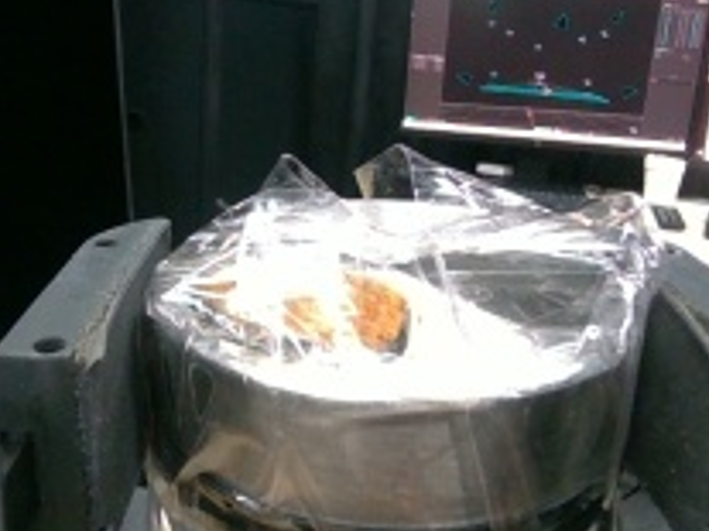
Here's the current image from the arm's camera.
1. Distance of the spot at pixel (x=368, y=94) from the lens?
[1] 0.5 m [2] 1.0 m [3] 2.1 m [4] 4.4 m
[3]
2. Which sits further from the lens, the spot at pixel (x=210, y=292) or the spot at pixel (x=594, y=173)?
[1] the spot at pixel (x=594, y=173) [2] the spot at pixel (x=210, y=292)
[1]
3. What's the depth to the spot at pixel (x=169, y=121)?
[1] 1.4 m [2] 3.0 m
[1]
4. Tell me the distance between the spot at pixel (x=210, y=292) and the spot at pixel (x=368, y=94).
[1] 2.1 m [2] 1.0 m
[1]
5. Nearer to camera: the spot at pixel (x=46, y=70), or the spot at pixel (x=285, y=8)?
[1] the spot at pixel (x=285, y=8) [2] the spot at pixel (x=46, y=70)
[2]
6. Checking: how far is the spot at pixel (x=172, y=423) from the spot at pixel (x=46, y=70)?
[1] 2.0 m [2] 1.2 m
[2]
